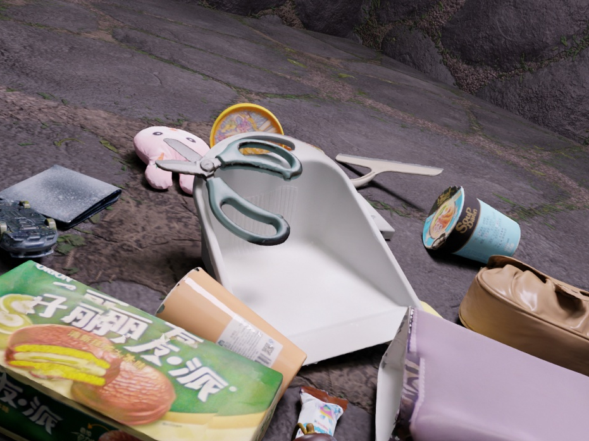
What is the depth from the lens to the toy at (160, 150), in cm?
87.1
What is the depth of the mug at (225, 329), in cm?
49.9
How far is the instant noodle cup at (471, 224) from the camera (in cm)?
91.5
